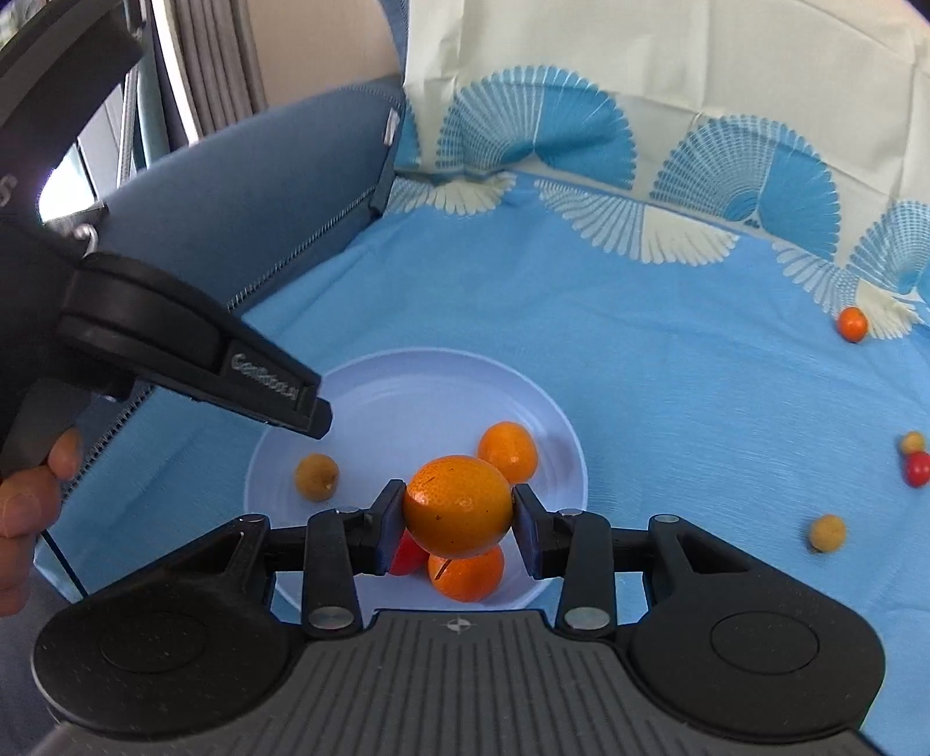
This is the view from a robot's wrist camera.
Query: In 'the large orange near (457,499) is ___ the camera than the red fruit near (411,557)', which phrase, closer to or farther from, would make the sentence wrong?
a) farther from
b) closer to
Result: a
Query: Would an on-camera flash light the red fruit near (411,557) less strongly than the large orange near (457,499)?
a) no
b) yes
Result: b
